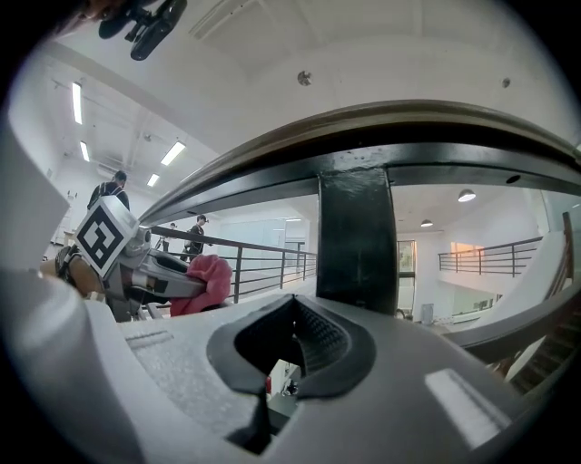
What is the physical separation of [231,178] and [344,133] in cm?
12.9

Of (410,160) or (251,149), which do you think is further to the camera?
(251,149)

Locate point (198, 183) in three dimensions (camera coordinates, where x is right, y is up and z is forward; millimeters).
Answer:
(-150, 71, 182)

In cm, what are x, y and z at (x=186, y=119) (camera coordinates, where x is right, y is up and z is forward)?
(-113.8, 115.7, 98.1)

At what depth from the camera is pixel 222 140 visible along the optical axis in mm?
1423

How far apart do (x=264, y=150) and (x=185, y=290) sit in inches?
7.83

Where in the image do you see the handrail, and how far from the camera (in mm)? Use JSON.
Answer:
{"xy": [408, 128], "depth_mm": 73}

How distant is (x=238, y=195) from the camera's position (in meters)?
0.167

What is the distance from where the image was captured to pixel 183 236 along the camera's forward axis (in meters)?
1.114

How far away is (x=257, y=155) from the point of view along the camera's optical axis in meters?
0.130

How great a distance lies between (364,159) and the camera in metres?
0.097

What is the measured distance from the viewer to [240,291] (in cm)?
187.6

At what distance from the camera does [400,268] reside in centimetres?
562.1

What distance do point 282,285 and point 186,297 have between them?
2.818 meters

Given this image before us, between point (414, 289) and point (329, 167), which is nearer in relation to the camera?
point (329, 167)

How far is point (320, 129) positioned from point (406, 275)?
7909 millimetres

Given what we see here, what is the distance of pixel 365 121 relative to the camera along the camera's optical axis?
0.285 ft

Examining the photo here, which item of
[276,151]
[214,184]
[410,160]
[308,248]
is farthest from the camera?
[308,248]

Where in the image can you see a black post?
(354, 236)
